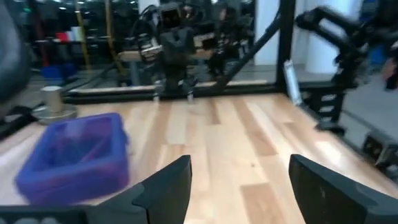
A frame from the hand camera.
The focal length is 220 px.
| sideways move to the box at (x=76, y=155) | Left 28.1 cm. |
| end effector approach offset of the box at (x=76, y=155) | 27.0 cm. |
